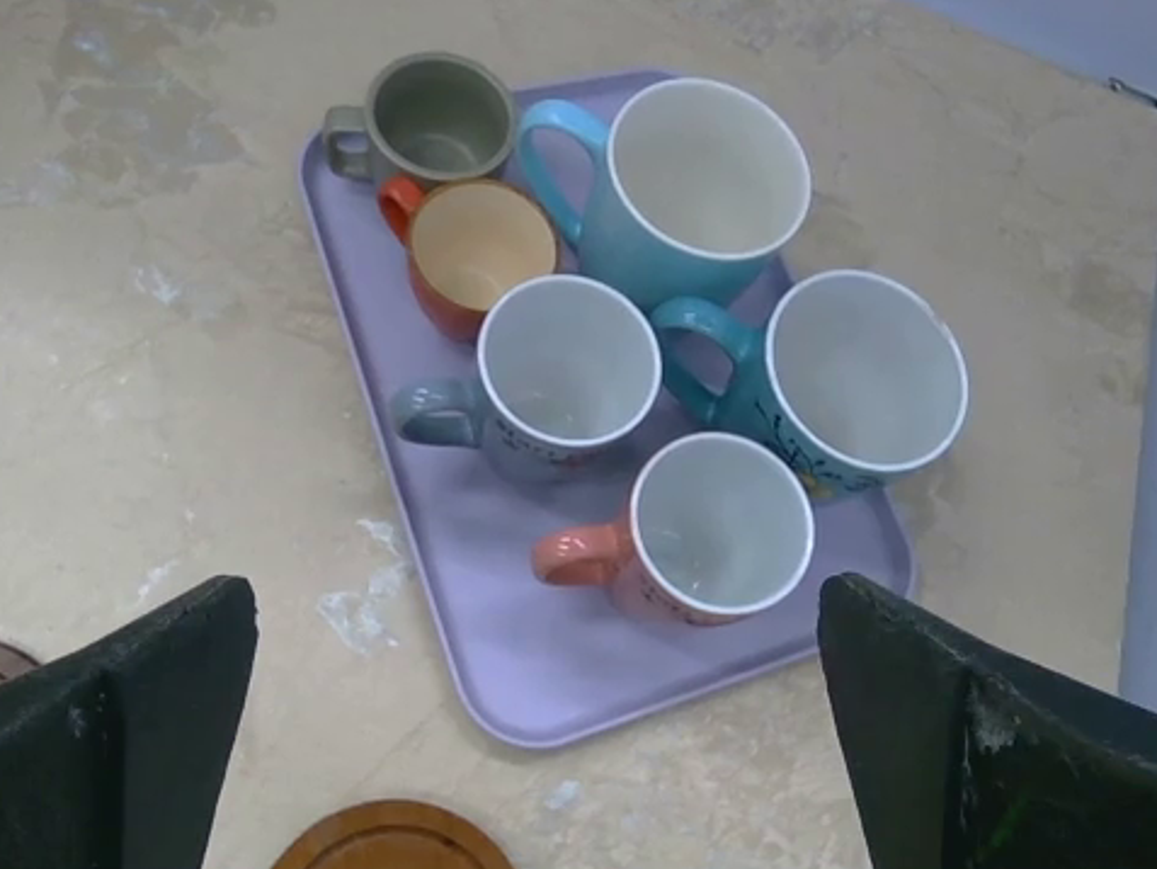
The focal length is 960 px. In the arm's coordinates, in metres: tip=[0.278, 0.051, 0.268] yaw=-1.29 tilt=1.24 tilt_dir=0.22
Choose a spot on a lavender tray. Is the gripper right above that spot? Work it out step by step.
Lavender tray: at (527, 661)
Where the gripper would land: (427, 736)
Offset right in the picture ≈ 0.041 m
Offset up in the picture ≈ 0.031 m
Picture right, in the arm's axes = (cos(yaw), sin(yaw)) = (cos(-1.29), sin(-1.29)) = (0.277, -0.961)
Picture up, in the arm's axes = (-sin(yaw), cos(yaw)) = (0.961, 0.277)
Move = offset right · picture right + offset up · picture up = 0.041 · (0.277, -0.961) + 0.031 · (0.961, 0.277) = (0.041, -0.031) m
Target = tip + move = (0.278, 0.051) + (0.041, -0.031) = (0.319, 0.020) m
Length of the move = √(0.041² + (-0.031)²) = 0.051 m
Lined up (within 0.02 m)? 0.051 ≥ 0.02, so no
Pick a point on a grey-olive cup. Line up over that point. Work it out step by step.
Grey-olive cup: at (442, 117)
Where the gripper would land: (427, 736)
Offset right in the picture ≈ -0.006 m
Offset up in the picture ≈ 0.278 m
Picture right, in the arm's axes = (cos(yaw), sin(yaw)) = (cos(-1.29), sin(-1.29)) = (0.277, -0.961)
Picture up, in the arm's axes = (-sin(yaw), cos(yaw)) = (0.961, 0.277)
Move = offset right · picture right + offset up · picture up = -0.006 · (0.277, -0.961) + 0.278 · (0.961, 0.277) = (0.265, 0.083) m
Target = tip + move = (0.278, 0.051) + (0.265, 0.083) = (0.543, 0.134) m
Length of the move = √(0.265² + 0.083²) = 0.278 m
Lined up before moving (within 0.02 m)? 0.278 ≥ 0.02, so no
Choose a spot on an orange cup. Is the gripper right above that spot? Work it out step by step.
Orange cup: at (483, 253)
Where the gripper would land: (427, 736)
Offset right in the picture ≈ 0.012 m
Offset up in the picture ≈ 0.190 m
Picture right, in the arm's axes = (cos(yaw), sin(yaw)) = (cos(-1.29), sin(-1.29)) = (0.277, -0.961)
Picture up, in the arm's axes = (-sin(yaw), cos(yaw)) = (0.961, 0.277)
Move = offset right · picture right + offset up · picture up = 0.012 · (0.277, -0.961) + 0.190 · (0.961, 0.277) = (0.186, 0.041) m
Target = tip + move = (0.278, 0.051) + (0.186, 0.041) = (0.464, 0.092) m
Length of the move = √(0.186² + 0.041²) = 0.190 m
Lined up (within 0.02 m)? 0.190 ≥ 0.02, so no
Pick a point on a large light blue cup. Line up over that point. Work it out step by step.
Large light blue cup: at (704, 175)
Where the gripper would land: (427, 736)
Offset right in the picture ≈ 0.103 m
Offset up in the picture ≈ 0.226 m
Picture right, in the arm's axes = (cos(yaw), sin(yaw)) = (cos(-1.29), sin(-1.29)) = (0.277, -0.961)
Picture up, in the arm's axes = (-sin(yaw), cos(yaw)) = (0.961, 0.277)
Move = offset right · picture right + offset up · picture up = 0.103 · (0.277, -0.961) + 0.226 · (0.961, 0.277) = (0.246, -0.036) m
Target = tip + move = (0.278, 0.051) + (0.246, -0.036) = (0.524, 0.015) m
Length of the move = √(0.246² + (-0.036)²) = 0.249 m
Lined up before moving (within 0.02 m)? 0.249 ≥ 0.02, so no
